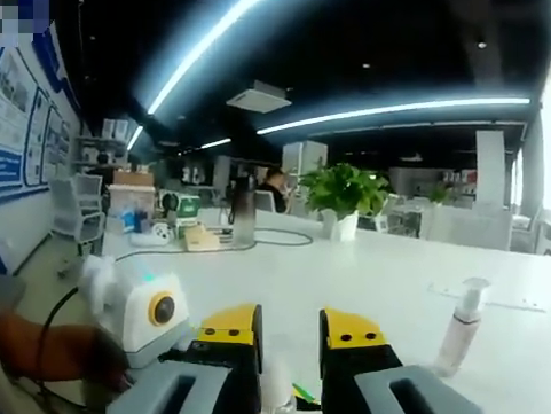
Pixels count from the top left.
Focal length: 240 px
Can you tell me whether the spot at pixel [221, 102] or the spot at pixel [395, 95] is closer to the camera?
The spot at pixel [395, 95]

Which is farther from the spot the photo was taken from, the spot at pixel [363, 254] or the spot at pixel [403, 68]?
The spot at pixel [403, 68]

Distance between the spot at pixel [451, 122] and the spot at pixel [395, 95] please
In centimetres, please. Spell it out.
One hundred seventy-five centimetres

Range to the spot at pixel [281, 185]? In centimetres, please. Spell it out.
Three hundred thirty-two centimetres

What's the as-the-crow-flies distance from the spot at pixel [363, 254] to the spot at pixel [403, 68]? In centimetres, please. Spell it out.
Two hundred ninety-three centimetres

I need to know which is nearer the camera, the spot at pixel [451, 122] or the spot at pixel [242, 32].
The spot at pixel [242, 32]

